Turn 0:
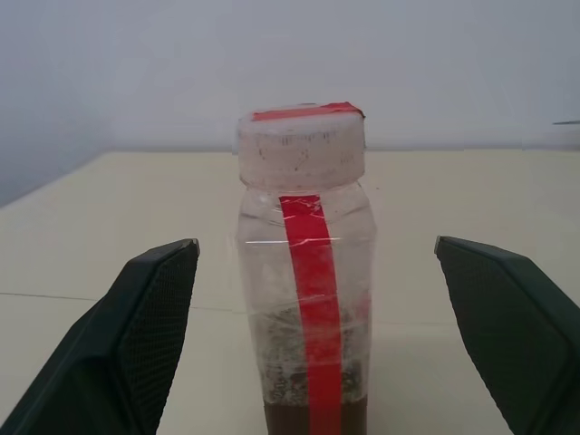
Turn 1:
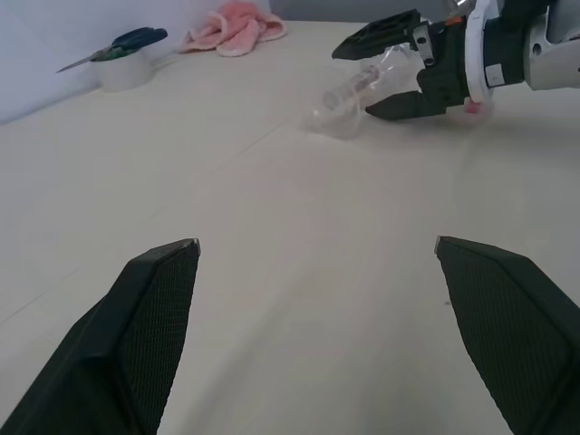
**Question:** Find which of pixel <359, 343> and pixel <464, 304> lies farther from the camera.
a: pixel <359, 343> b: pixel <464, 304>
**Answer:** a

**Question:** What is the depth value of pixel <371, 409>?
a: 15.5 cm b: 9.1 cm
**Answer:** a

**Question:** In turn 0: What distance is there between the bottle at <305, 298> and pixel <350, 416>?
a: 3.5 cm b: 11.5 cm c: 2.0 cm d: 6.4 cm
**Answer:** d

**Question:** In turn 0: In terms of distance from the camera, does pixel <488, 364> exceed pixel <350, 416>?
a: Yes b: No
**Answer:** b

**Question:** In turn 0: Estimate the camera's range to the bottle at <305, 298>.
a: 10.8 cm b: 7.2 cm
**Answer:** a

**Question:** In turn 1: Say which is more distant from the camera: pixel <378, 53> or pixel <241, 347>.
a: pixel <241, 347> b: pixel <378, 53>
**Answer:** b

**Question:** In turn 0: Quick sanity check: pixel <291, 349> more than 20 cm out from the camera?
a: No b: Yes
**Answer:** a

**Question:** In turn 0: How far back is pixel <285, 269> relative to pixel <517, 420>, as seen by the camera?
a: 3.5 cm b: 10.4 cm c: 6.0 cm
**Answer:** a

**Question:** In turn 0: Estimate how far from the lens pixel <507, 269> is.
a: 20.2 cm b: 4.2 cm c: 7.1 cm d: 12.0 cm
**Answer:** c

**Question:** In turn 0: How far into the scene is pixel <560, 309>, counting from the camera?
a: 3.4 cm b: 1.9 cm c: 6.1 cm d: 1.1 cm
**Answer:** c

